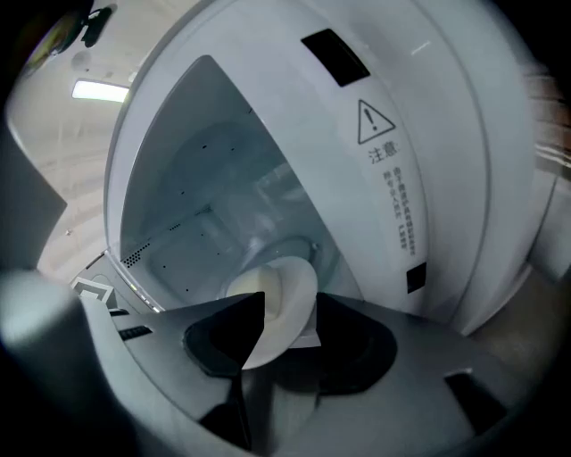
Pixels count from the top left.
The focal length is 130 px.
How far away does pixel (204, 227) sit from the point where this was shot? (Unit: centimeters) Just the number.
31.7
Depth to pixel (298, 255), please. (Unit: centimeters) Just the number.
21.3
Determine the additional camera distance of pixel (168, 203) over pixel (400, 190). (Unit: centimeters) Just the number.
13.8
